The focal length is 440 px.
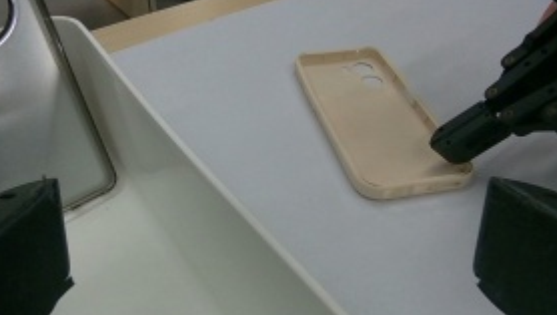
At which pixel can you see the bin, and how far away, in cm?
(231, 253), 17.1 cm

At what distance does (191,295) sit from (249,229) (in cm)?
9.7

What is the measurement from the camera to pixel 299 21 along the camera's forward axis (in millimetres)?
467

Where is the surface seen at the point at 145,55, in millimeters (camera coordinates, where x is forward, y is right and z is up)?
(401, -126, 96)

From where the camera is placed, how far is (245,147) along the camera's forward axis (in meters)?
0.314

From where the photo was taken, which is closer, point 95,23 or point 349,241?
point 349,241

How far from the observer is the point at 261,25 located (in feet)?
1.496

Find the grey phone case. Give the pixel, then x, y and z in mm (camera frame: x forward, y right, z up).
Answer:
[3, 93], at (226, -152, 36)

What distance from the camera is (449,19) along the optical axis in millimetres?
481

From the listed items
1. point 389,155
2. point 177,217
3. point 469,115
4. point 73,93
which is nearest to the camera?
point 177,217

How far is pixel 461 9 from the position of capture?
1.646 feet

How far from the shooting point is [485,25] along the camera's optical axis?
477 mm

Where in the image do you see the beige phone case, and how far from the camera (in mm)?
[377, 123], 340 mm

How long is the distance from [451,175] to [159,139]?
196 mm

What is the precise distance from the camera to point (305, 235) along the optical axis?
0.259m

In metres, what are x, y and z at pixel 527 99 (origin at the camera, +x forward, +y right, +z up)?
(0.259, 0.140, 0.033)

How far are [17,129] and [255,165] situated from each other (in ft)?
0.490

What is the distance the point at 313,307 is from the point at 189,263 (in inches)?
4.39

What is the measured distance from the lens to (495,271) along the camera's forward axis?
3.51 inches

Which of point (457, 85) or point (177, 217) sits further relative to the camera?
point (457, 85)
